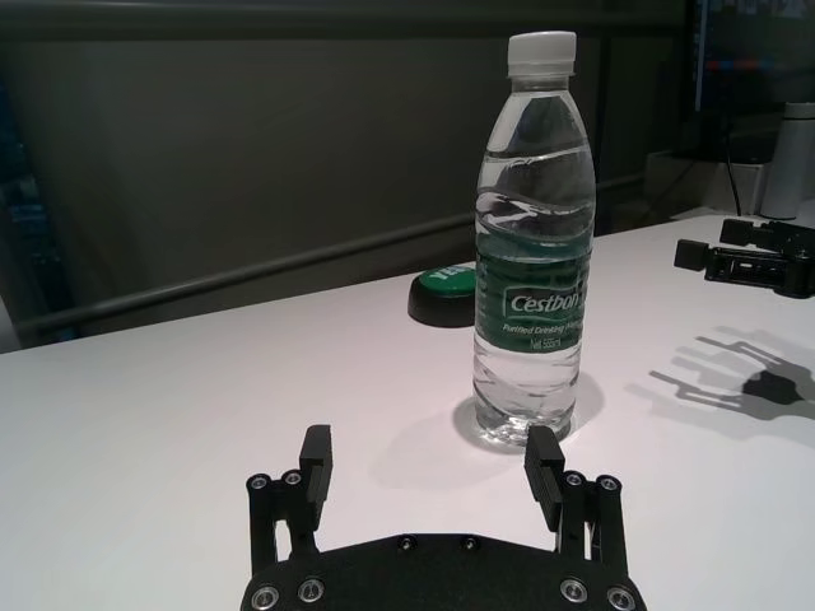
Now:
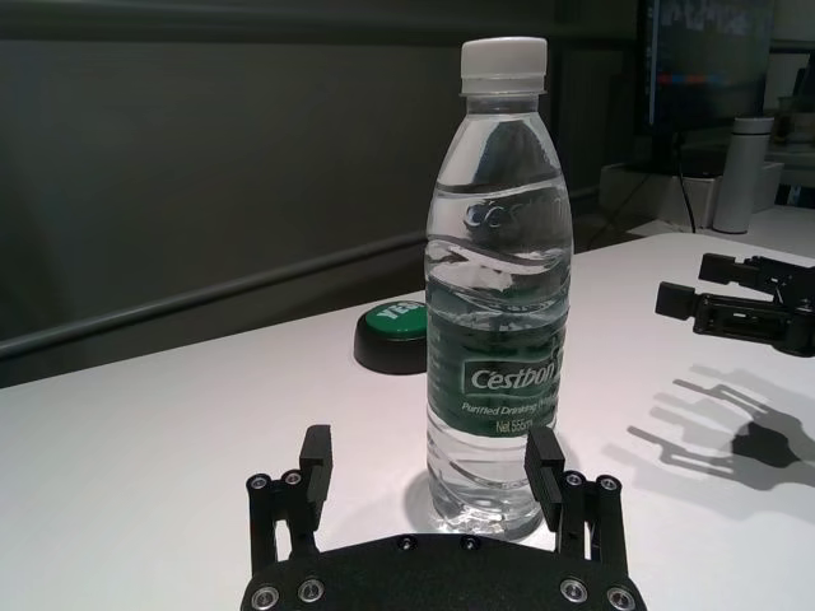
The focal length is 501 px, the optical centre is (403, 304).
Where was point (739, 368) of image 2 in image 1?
[760, 329]
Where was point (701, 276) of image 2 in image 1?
[721, 240]
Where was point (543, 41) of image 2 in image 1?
[573, 34]
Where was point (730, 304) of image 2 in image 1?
[736, 255]
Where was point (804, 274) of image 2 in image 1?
[810, 233]
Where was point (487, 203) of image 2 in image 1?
[525, 164]
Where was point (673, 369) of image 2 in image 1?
[695, 328]
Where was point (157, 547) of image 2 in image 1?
[256, 442]
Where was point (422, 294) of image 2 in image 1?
[471, 262]
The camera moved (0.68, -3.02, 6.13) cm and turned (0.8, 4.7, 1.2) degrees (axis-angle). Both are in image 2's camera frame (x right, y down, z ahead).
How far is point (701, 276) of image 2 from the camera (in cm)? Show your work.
Match in image 1: (721, 240)
Lens distortion: small
Without the rotation = (721, 240) rotated by (-0.8, -4.7, -1.2) degrees = (664, 244)
Disparity in x = 664 - 701 = -37 px
Pixels from centre = 664 - 403 = 261 px
Depth = (focal length * move right - pixels from centre * move ahead) / disparity = (501 * 0.68 - 261 * 6.13) / (-37) = (340.68 - 1599.93) / (-37) = -1259.25 / (-37) = 34.0 cm
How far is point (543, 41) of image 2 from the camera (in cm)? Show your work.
Match in image 1: (573, 34)
Lens distortion: small
Without the rotation = (573, 34) rotated by (-0.8, -4.7, -1.2) degrees = (522, 46)
Disparity in x = 522 - 543 = -21 px
Pixels from centre = 522 - 403 = 119 px
Depth = (focal length * move right - pixels from centre * move ahead) / disparity = (501 * 0.68 - 119 * 6.13) / (-21) = (340.68 - 729.47) / (-21) = -388.79 / (-21) = 18.5 cm
